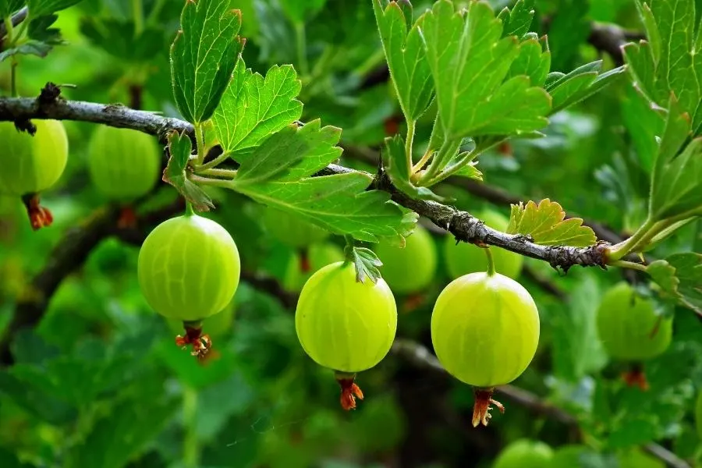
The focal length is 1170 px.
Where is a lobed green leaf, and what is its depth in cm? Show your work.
Pixel: (256, 107)
Opposite edges: (219, 141), (294, 71)
Span in the image = √((294 − 219)² + (141 − 71)²) = 103 px
Real span ≈ 2.0 cm
Distance from the camera = focal length × real span ÷ span in the image = 1170 × 2.0 ÷ 103 = 22.7 cm
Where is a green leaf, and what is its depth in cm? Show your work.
Pixel: (338, 204)
Opposite edges: (235, 186), (414, 221)
Span in the image = √((414 − 235)² + (221 − 186)²) = 182 px
Real span ≈ 3.4 cm
Distance from the camera = focal length × real span ÷ span in the image = 1170 × 3.4 ÷ 182 = 21.9 cm
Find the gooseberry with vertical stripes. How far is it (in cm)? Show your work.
Pixel: (189, 268)
Opposite edges: (179, 320), (198, 215)
Span in the image = √((198 − 179)² + (320 − 215)²) = 107 px
Real span ≈ 2.0 cm
Distance from the camera = focal length × real span ÷ span in the image = 1170 × 2.0 ÷ 107 = 21.9 cm
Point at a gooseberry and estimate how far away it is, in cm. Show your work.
Pixel: (484, 334)
Opposite edges: (484, 273), (484, 424)
Span in the image = 424 − 273 = 151 px
Real span ≈ 2.8 cm
Distance from the camera = focal length × real span ÷ span in the image = 1170 × 2.8 ÷ 151 = 21.7 cm
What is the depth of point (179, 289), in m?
0.221
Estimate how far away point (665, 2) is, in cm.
21.9
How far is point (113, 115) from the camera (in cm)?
22.3
